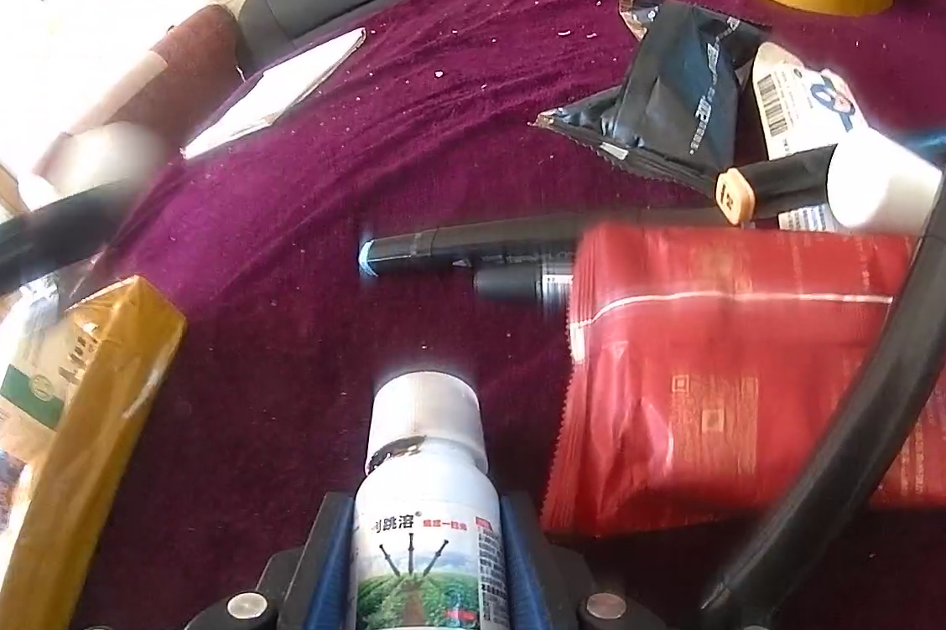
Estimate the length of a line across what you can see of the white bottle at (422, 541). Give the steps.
Real size ≈ 2.9 cm
Edge pixels: (353, 541), (501, 541)
Size in pixels = 501 - 353 = 148 px
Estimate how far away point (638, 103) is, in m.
0.15
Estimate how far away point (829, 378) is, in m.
0.08
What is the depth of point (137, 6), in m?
1.41
